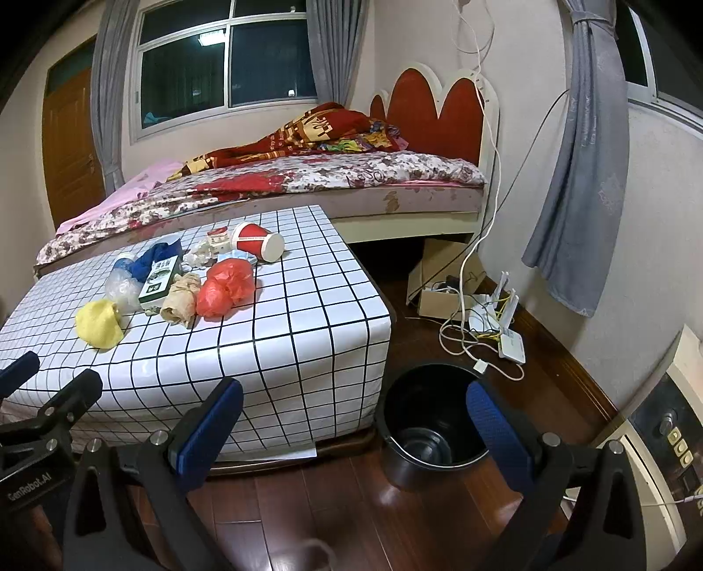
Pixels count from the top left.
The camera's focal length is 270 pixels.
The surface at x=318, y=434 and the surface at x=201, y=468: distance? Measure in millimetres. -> 427 millimeters
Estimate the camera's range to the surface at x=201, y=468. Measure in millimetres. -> 67 millimeters
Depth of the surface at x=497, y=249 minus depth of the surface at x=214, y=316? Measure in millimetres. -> 695 millimeters
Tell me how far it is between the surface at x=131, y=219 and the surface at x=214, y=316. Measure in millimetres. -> 661 millimeters
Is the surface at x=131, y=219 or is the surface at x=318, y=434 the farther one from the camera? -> the surface at x=131, y=219
